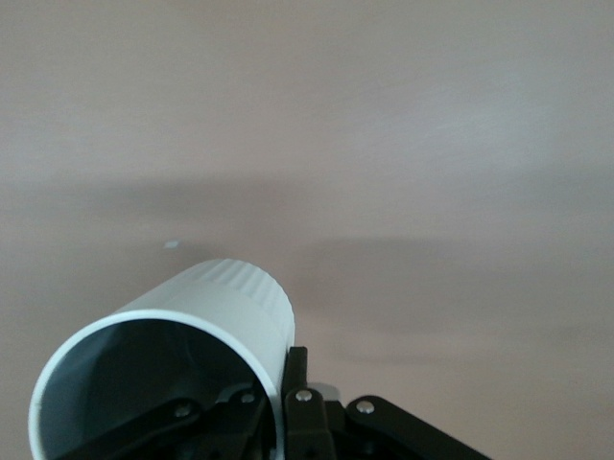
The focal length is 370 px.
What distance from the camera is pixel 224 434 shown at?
0.09 metres

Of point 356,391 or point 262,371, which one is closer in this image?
point 262,371

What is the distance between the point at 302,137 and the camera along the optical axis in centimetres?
29.0

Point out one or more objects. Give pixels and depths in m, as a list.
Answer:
- cup (229, 307): 0.141 m

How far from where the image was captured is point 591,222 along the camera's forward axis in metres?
0.29

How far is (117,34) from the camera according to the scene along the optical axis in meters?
0.28

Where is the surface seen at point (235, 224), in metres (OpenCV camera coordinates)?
(-0.061, -0.006, 0.305)

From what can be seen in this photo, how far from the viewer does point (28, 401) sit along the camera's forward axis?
340mm

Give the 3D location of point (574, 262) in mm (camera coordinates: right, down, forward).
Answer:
(217, 25, 301)

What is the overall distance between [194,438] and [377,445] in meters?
0.05

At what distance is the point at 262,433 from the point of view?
4.40 inches

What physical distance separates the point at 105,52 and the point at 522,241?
362 mm

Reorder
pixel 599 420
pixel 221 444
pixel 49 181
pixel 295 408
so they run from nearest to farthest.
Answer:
pixel 221 444, pixel 295 408, pixel 49 181, pixel 599 420

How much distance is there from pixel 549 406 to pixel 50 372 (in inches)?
14.87

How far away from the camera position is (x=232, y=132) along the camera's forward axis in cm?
29.1

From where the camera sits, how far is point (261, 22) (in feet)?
0.90

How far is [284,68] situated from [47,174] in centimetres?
21.1

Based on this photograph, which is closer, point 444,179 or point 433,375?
point 444,179
